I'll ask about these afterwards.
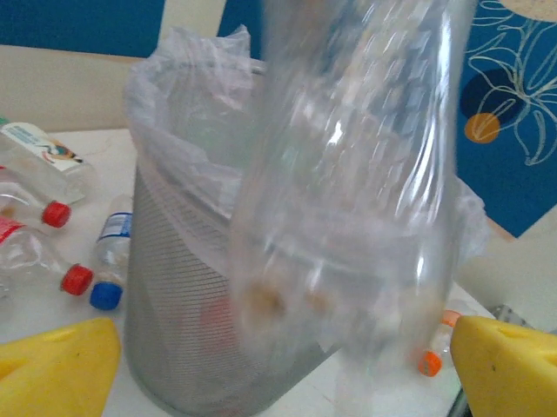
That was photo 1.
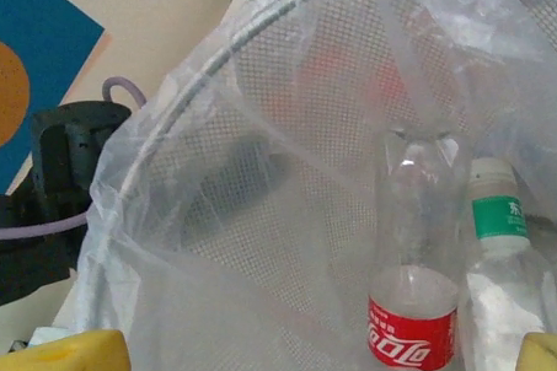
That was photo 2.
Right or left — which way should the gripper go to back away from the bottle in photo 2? Left.
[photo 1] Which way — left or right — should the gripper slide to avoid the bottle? Right.
